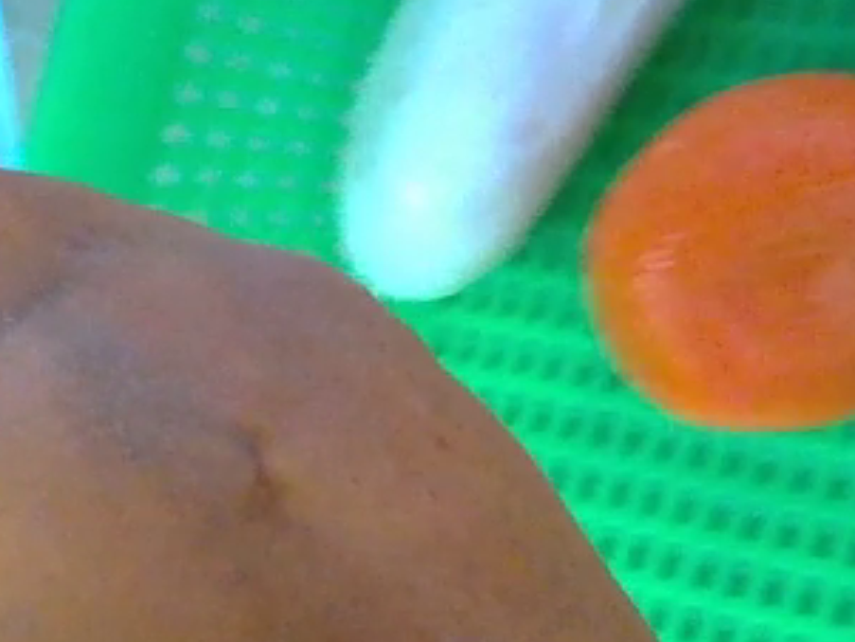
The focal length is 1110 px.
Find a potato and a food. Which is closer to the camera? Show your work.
Potato: pixel (134, 632), depth: about 5.7 cm
Food: pixel (782, 254), depth: about 17.7 cm
Comparison: 5.7 < 17.7
Closer to the camera: potato
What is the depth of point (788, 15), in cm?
22.6
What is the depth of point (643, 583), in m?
0.231
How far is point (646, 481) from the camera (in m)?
0.232
